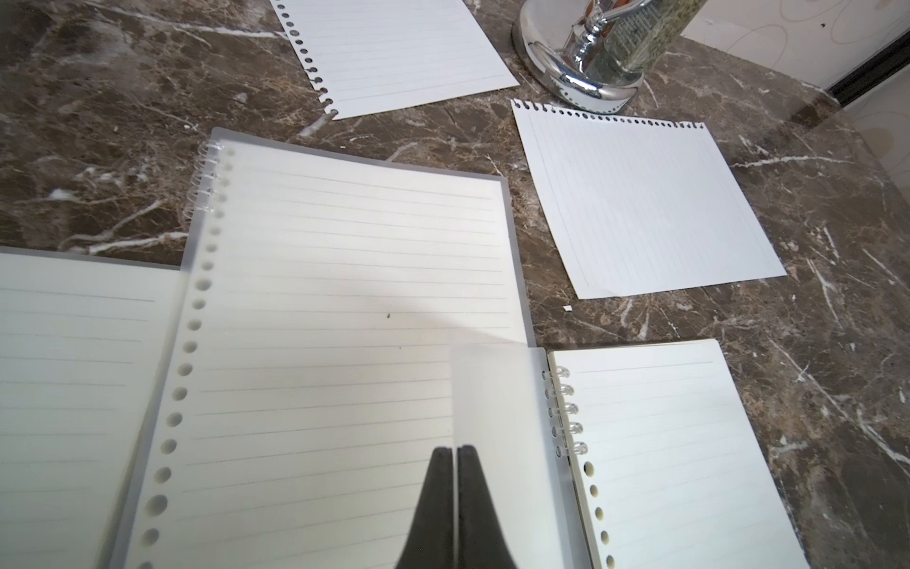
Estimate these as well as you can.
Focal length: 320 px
tool tip to the lined notebook @ x=674, y=482 along axis ... 5.6 cm
the lined page @ x=386, y=54 lateral displacement relative to the gripper ... left by 5.3 cm
approach-axis distance from the gripper tips to the lined page @ x=386, y=54 ... 25.1 cm
finger alignment to the lined notebook @ x=674, y=482 ... right by 13.2 cm / down by 9.6 cm
EE vertical move in image to aim at the lined page @ x=386, y=54 ... up
